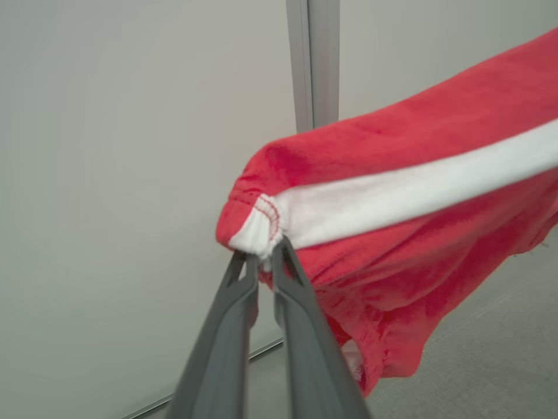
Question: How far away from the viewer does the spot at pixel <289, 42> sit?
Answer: Its depth is about 14.9 in.

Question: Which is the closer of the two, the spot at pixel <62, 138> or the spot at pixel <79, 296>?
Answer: That would be the spot at pixel <62, 138>.

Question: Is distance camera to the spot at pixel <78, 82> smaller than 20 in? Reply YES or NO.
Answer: YES

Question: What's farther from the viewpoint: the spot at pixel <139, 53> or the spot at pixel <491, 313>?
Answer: The spot at pixel <491, 313> lies farther out.

